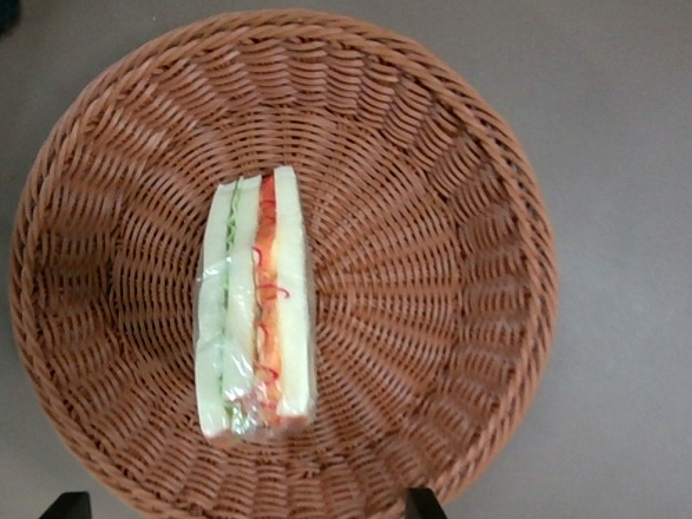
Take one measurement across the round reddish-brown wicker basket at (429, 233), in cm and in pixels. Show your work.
Actual size ≈ 29.0 cm
Edge pixels: (11, 280), (555, 280)
Apparent size = 555 - 11 = 544 px
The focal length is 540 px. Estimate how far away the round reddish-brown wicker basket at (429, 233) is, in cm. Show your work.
Distance = focal length × actual size / apparent size = 540 × 29.0 / 544 = 28.8 cm
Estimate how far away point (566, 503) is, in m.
0.359
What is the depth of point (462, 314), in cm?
32.8
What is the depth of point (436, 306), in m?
0.322
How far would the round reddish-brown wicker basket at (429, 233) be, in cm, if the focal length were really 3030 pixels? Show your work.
Distance = focal length × actual size / apparent size = 3030 × 29.0 / 544 = 161.5 cm
